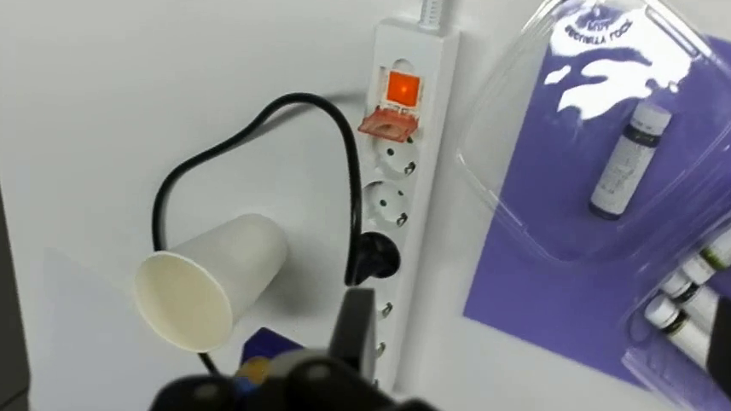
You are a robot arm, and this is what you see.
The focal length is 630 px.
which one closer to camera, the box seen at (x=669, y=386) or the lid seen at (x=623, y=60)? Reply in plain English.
Comparing the box seen at (x=669, y=386) with the lid seen at (x=623, y=60), the nearer to the camera is the lid.
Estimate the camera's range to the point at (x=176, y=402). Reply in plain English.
Relative to the camera, the point at (x=176, y=402) sits at a depth of 10.6 centimetres.
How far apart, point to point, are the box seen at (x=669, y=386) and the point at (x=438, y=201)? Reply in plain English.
From the box seen at (x=669, y=386) to the point at (x=438, y=201) it is 23.5 centimetres.
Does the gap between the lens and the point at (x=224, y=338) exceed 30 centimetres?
yes
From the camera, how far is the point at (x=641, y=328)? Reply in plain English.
The estimated depth of the point at (x=641, y=328) from the camera is 45.9 centimetres.
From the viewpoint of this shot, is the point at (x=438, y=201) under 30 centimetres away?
no
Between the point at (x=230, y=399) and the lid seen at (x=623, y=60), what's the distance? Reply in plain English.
Between the point at (x=230, y=399) and the lid seen at (x=623, y=60), the distance is 36.8 centimetres.
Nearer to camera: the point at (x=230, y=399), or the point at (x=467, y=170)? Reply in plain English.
Checking the point at (x=230, y=399) against the point at (x=467, y=170), the one with less depth is the point at (x=230, y=399).
